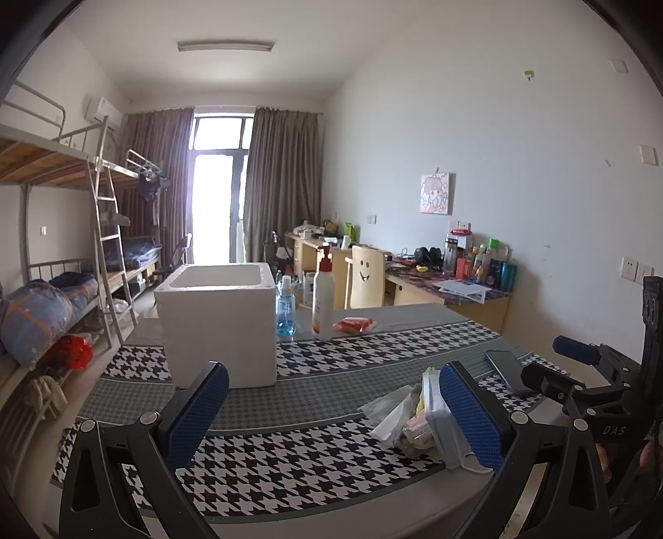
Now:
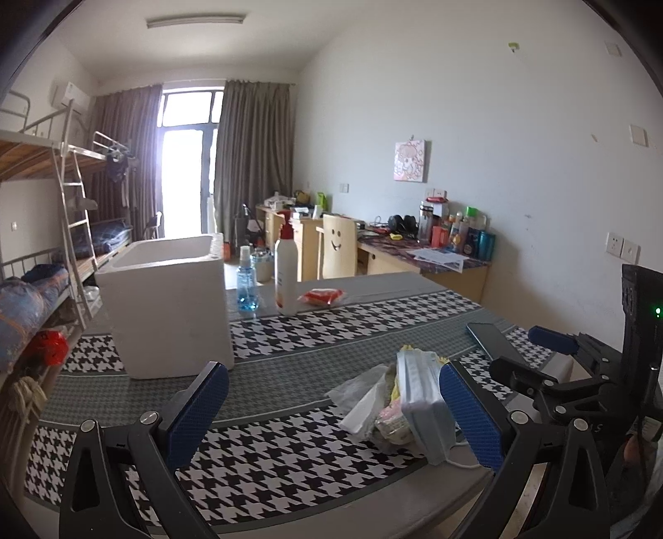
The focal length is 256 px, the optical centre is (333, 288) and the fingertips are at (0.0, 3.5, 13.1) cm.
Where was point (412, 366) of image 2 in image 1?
[435, 383]
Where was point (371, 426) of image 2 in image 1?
[399, 433]
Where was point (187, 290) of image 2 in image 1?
[242, 314]
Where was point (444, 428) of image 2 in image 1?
[459, 435]
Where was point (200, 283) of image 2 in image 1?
[254, 308]
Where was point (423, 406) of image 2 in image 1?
[443, 414]
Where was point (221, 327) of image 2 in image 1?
[269, 347]
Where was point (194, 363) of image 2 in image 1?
[239, 378]
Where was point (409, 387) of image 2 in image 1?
[432, 400]
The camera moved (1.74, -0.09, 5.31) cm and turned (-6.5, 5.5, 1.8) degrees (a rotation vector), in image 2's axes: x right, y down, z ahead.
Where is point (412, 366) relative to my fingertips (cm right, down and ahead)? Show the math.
In image 1: (435, 383)
Lens distortion: too large to triangulate
Depth: about 24.4 cm
Right of the camera: about 8.1 cm
Down from the camera: about 8.0 cm
From the fingertips = (right, down, depth) - fingertips = (8.1, 8.0, 24.4) - (0.0, 3.5, 13.1) = (8.1, 4.5, 11.3) cm
Would closing now pinch that exact spot? no
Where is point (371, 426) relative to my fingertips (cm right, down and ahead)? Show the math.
In image 1: (399, 433)
Lens distortion: too large to triangulate
Depth: about 22.4 cm
Right of the camera: about 3.7 cm
Down from the camera: about 13.6 cm
From the fingertips = (right, down, depth) - fingertips = (3.7, 13.6, 22.4) - (0.0, 3.5, 13.1) = (3.7, 10.1, 9.3) cm
Would closing now pinch that exact spot? no
